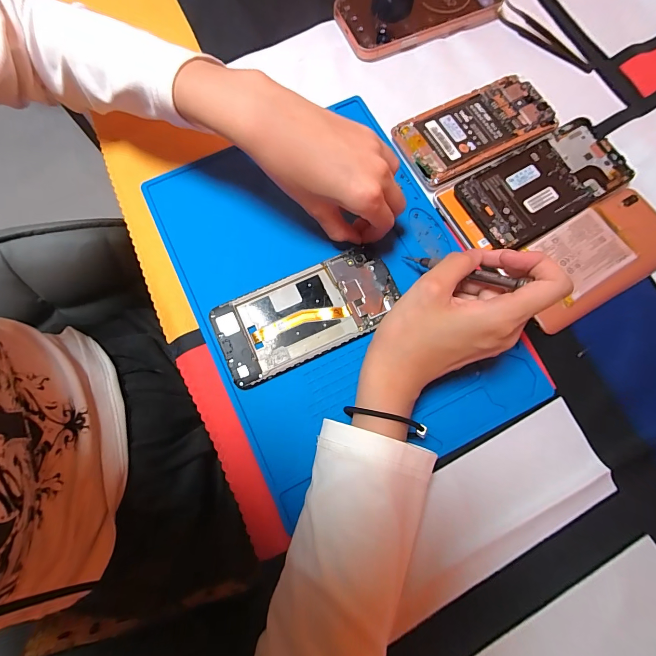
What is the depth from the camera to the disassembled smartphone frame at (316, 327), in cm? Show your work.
Opposite edges: (223, 351), (393, 279)
True size across the view: about 15.1 cm
Apparent size = sqrt((393 - 223)^2 + (351 - 279)^2) = 185 px
Focal length: about 350 px
Distance from the camera = focal length * true size / apparent size = 350 * 15.1 / 185 = 28.6 cm
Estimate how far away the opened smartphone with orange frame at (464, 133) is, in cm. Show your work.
Opposite edges: (408, 162), (540, 95)
True size across the view: about 13.6 cm
Apparent size = sqrt((540 - 408)^2 + (162 - 95)^2) = 148 px
Distance from the camera = focal length * true size / apparent size = 350 * 13.6 / 148 = 32.2 cm
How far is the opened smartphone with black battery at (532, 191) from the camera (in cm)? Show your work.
Opposite edges: (474, 223), (613, 146)
True size across the view: about 14.0 cm
Apparent size = sqrt((613 - 474)^2 + (223 - 146)^2) = 159 px
Distance from the camera = focal length * true size / apparent size = 350 * 14.0 / 159 = 30.8 cm
